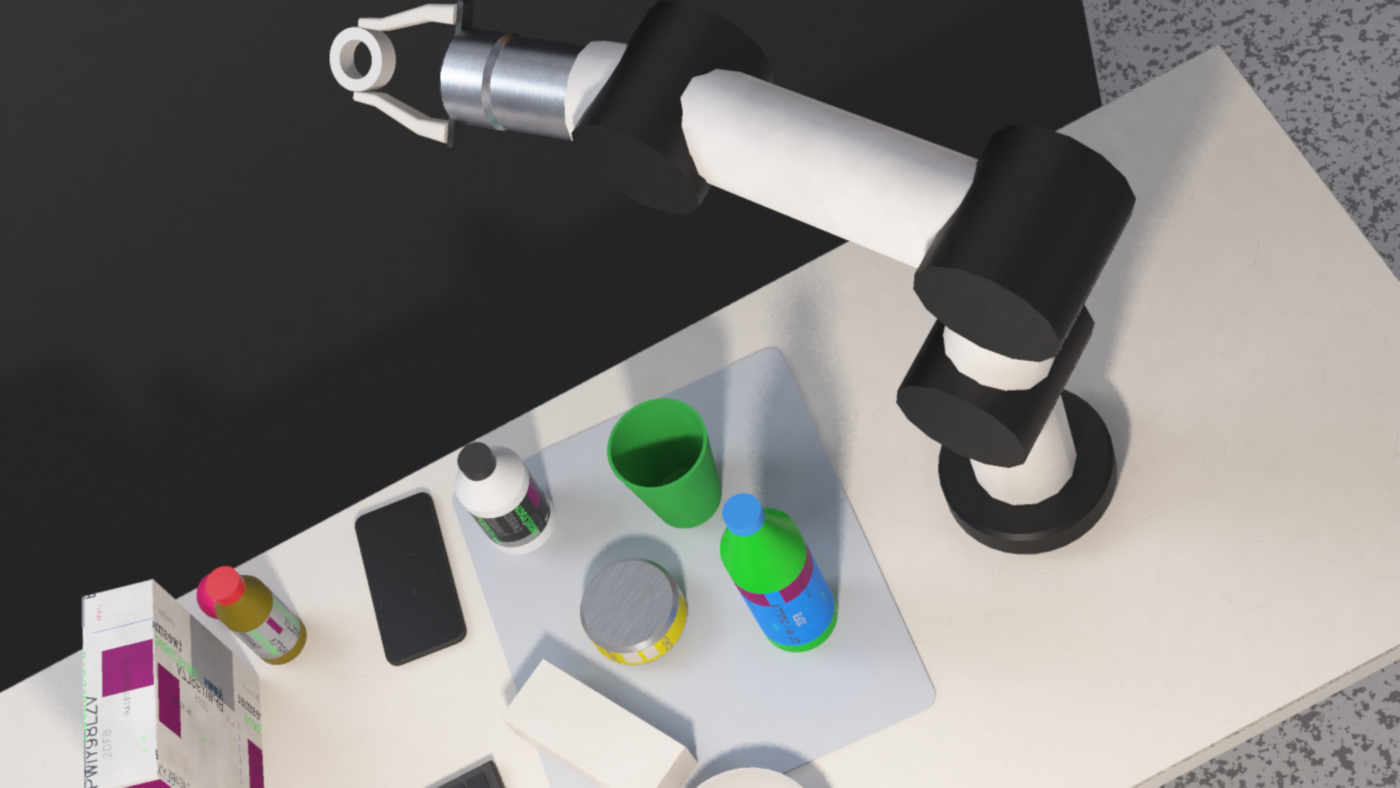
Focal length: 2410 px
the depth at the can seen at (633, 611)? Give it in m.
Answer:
1.98 m
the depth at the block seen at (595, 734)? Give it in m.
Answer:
1.93 m
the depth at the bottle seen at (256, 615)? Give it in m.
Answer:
2.01 m
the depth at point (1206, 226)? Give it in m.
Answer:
2.06 m
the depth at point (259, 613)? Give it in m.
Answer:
2.01 m
